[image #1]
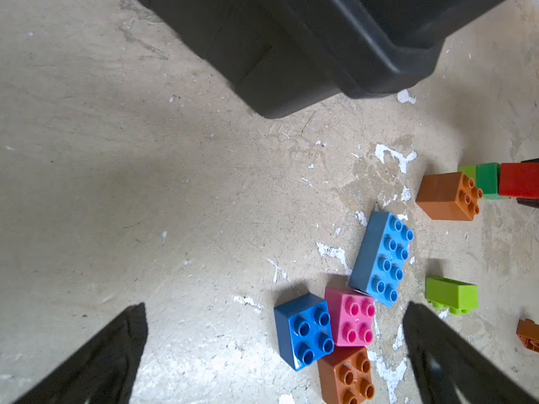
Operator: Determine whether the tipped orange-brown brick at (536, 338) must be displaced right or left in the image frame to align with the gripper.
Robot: Left.
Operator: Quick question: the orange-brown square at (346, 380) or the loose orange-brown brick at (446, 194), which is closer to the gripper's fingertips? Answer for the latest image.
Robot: The orange-brown square.
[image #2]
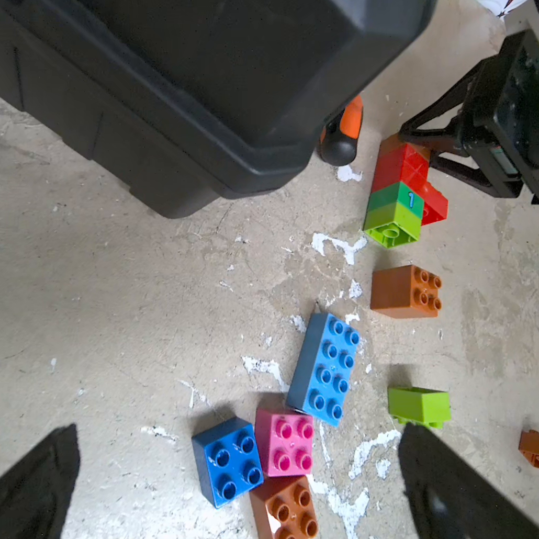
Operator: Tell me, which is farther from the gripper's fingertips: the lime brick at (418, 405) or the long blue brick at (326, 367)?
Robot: The lime brick.
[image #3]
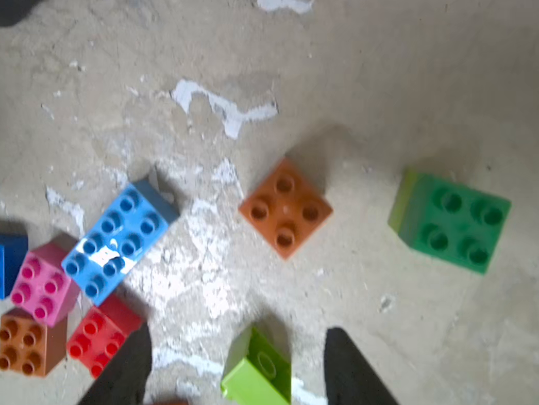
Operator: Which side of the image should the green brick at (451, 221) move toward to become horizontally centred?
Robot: Left.
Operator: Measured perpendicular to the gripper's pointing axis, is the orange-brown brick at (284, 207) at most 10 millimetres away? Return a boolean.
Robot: False
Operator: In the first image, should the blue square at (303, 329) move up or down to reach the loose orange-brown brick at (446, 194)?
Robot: Up.
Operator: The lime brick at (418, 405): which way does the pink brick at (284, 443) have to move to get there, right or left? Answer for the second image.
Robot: Right.
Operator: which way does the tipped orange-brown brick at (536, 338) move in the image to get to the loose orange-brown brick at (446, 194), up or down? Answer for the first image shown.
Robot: Up.
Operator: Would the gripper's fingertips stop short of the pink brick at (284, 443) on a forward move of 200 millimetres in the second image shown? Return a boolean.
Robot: False
